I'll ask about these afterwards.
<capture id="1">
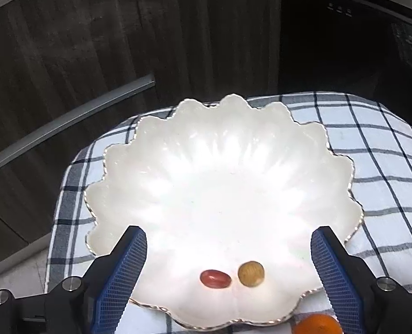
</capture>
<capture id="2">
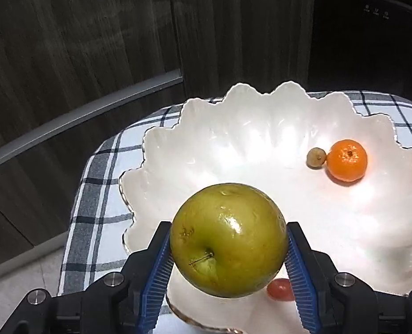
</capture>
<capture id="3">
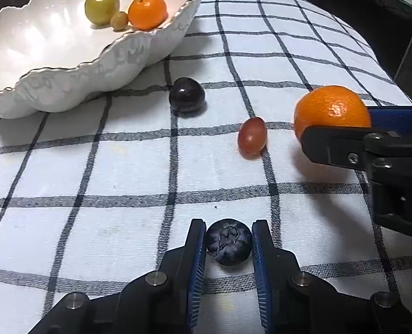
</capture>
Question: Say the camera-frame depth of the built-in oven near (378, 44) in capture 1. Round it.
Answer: 18 in

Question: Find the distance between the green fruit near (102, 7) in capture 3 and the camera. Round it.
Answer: 11 in

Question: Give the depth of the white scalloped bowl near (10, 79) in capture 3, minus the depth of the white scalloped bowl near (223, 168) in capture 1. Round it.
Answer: -5 in

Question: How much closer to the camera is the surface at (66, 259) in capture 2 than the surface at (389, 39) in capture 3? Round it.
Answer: 6 in

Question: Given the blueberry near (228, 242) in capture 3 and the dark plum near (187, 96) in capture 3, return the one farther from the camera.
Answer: The dark plum

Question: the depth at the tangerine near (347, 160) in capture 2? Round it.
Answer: 10 in

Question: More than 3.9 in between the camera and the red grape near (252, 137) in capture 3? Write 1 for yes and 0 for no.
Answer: 1

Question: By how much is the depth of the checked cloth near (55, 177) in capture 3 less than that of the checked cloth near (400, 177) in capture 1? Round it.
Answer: 5 in

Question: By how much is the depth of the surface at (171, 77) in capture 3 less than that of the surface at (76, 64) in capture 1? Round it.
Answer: 12 in

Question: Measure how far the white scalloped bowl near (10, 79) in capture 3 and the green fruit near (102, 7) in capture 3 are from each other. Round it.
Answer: 5 in

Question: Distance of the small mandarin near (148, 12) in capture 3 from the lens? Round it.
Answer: 10 in

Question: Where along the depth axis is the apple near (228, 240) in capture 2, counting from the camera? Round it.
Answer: 4 in

